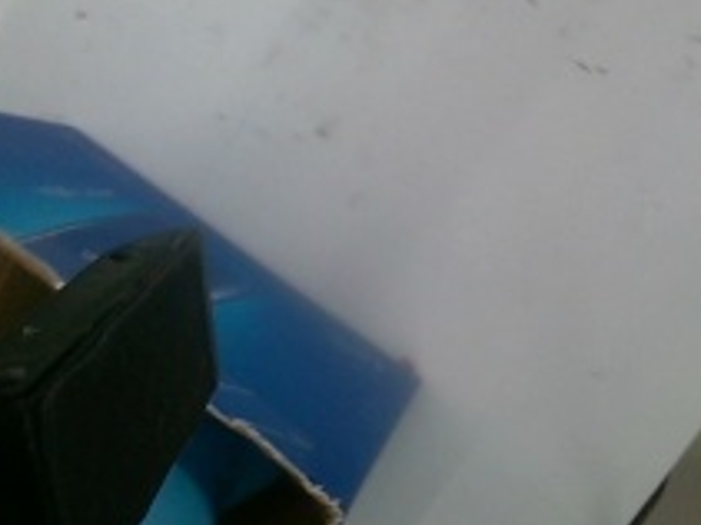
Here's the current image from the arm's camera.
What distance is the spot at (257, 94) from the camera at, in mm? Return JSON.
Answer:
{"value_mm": 405}
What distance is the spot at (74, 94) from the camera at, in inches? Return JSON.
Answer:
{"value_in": 17.0}
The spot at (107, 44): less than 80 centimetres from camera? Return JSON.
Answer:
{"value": true}
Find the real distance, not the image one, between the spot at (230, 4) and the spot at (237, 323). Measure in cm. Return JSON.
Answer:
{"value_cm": 18.9}
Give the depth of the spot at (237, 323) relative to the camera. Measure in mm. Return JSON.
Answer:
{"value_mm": 322}
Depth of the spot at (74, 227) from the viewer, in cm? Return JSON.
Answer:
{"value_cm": 29.9}
